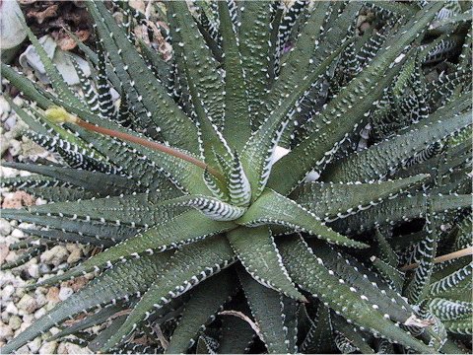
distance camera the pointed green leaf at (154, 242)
11 inches
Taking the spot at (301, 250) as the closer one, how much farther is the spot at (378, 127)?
2 inches
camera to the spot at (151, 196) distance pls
12 inches
